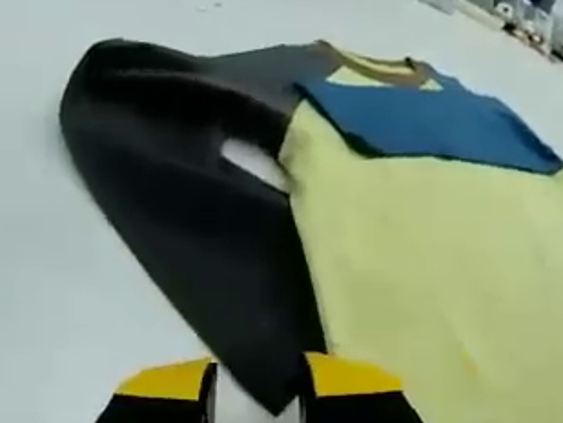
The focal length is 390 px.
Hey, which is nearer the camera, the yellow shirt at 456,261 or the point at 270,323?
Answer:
The point at 270,323.
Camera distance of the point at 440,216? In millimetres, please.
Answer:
221 mm.
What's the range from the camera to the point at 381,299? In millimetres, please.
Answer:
165 mm.
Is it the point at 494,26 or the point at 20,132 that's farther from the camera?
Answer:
The point at 494,26.
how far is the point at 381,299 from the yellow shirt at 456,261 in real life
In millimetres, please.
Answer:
61 mm.
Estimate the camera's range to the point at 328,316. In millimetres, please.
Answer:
151 mm.
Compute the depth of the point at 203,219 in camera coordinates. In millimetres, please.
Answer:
168 mm.
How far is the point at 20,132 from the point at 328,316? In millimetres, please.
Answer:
186 mm.
